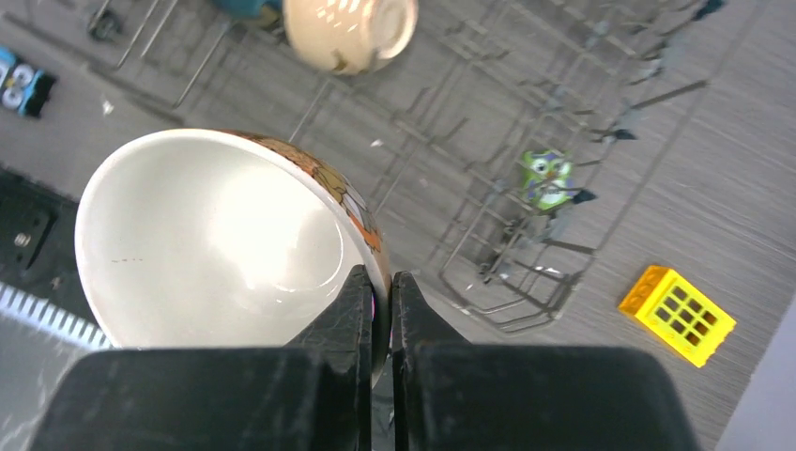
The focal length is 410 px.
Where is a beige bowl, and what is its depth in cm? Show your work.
Location: (349, 35)
Edges: (288, 37), (410, 37)
Span in the image = 410 - 288 = 122 px
True span ≈ 10.2 cm
Depth = focal length * true span / span in the image = 410 * 10.2 / 122 = 34.3 cm
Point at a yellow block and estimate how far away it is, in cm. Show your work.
Location: (665, 303)
Edges: (659, 338), (696, 289)
Span in the image = sqrt((696 - 659)^2 + (338 - 289)^2) = 61 px
True span ≈ 6.5 cm
Depth = focal length * true span / span in the image = 410 * 6.5 / 61 = 43.7 cm
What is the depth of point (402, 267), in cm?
44.1
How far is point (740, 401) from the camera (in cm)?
47.2
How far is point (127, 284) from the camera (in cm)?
15.4
